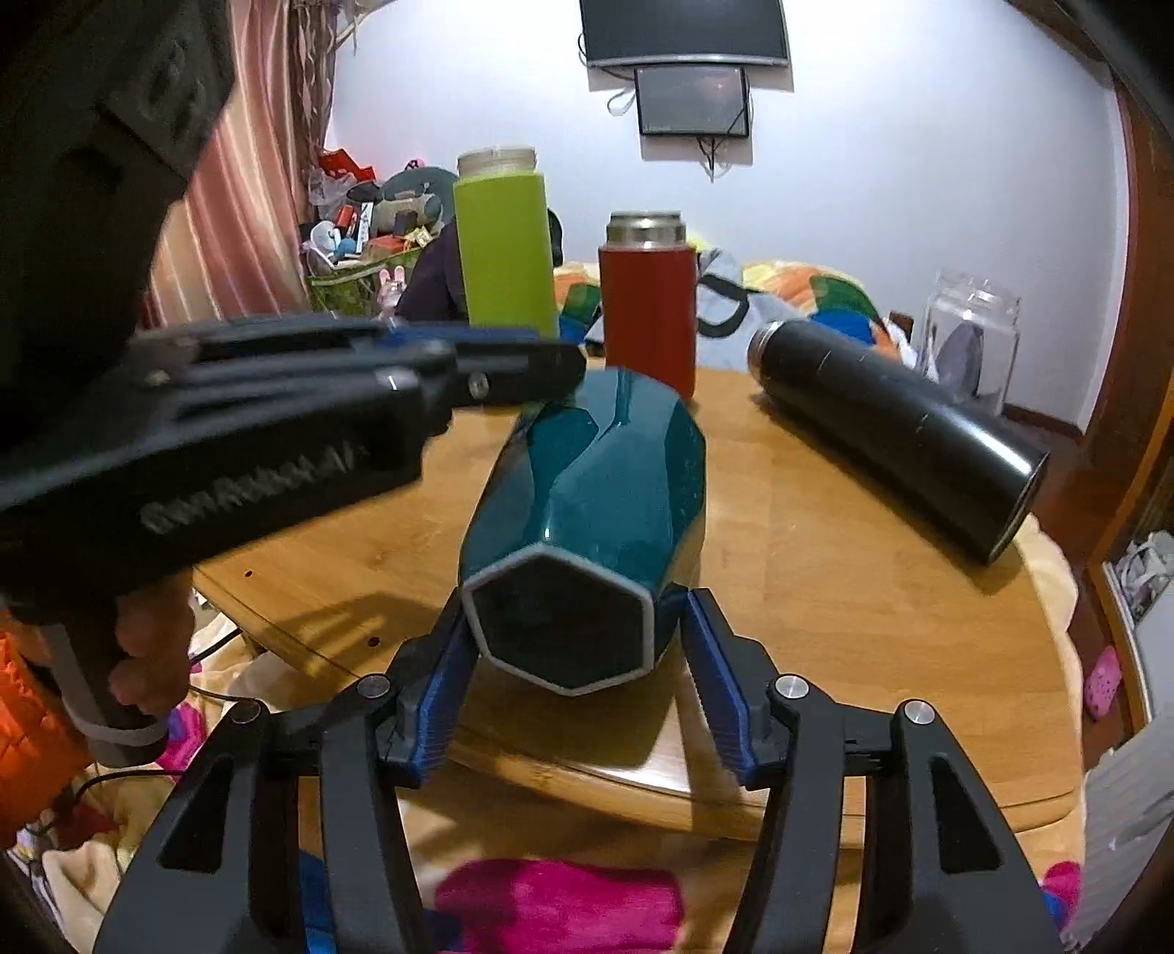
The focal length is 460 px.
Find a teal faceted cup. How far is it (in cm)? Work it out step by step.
Pixel: (602, 485)
Endpoints: (482, 496), (679, 560)
Apparent size = sqrt((679 - 482)^2 + (560 - 496)^2) = 207 px
True size: about 4.7 cm
Distance from the camera = focal length * true size / apparent size = 460 * 4.7 / 207 = 10.4 cm
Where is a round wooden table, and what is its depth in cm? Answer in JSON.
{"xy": [844, 587], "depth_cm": 15.8}
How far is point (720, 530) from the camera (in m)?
0.193
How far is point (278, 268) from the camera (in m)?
1.432
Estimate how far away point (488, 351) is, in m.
0.108
